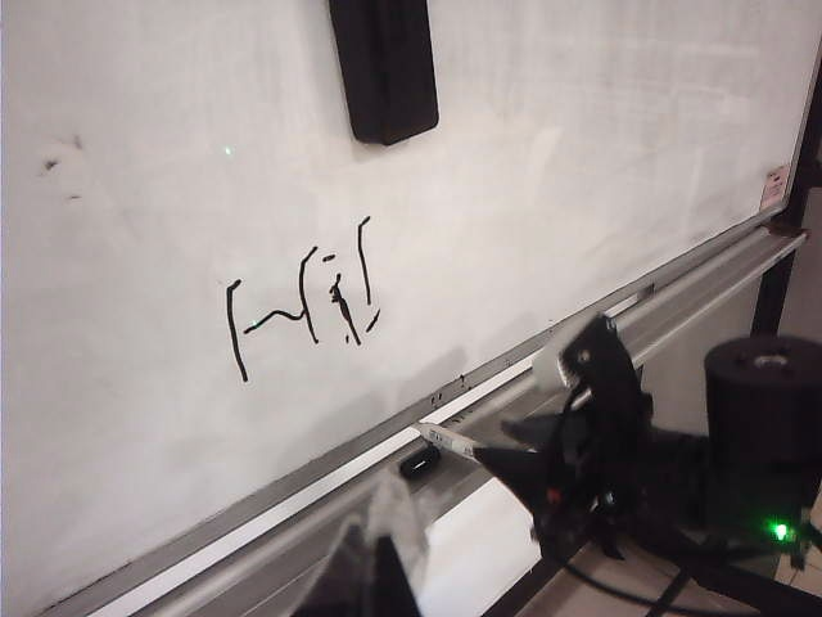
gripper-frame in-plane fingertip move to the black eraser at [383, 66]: left by 1.0 cm, up by 15.0 cm
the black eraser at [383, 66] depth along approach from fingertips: 18.9 cm
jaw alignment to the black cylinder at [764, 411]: right by 18.2 cm, up by 0.4 cm
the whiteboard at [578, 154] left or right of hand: right
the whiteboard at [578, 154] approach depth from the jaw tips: 38.4 cm
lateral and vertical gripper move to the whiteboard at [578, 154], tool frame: right by 14.5 cm, up by 6.2 cm
